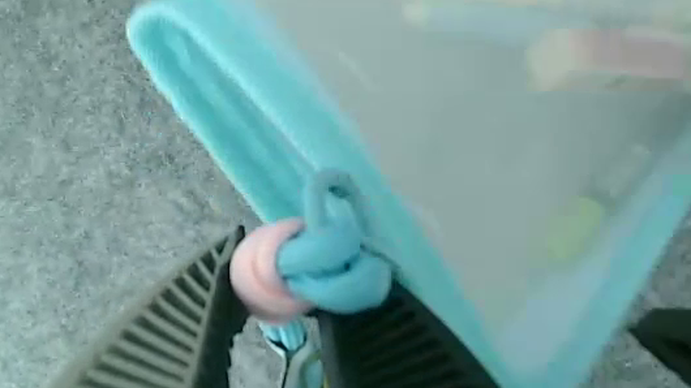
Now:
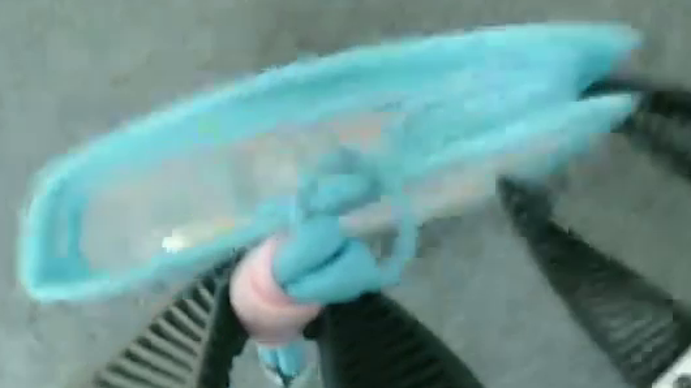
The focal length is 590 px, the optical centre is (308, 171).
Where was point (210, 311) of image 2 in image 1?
on the gripper
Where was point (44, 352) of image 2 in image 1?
hidden
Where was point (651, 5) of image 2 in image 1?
out of view
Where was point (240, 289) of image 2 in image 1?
on the gripper
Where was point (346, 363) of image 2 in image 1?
on the gripper
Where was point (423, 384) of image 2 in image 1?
on the gripper
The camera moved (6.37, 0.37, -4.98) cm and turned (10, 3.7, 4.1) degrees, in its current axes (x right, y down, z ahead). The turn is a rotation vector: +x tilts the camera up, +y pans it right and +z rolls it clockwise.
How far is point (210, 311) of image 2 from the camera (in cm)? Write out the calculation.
Same point in image 1: it moves with the camera, so can't triangulate
Depth by eye ≈ 10.2 cm
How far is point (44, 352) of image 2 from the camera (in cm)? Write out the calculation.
Same point in image 1: hidden, so can't triangulate
Depth by eye ≈ 28.0 cm
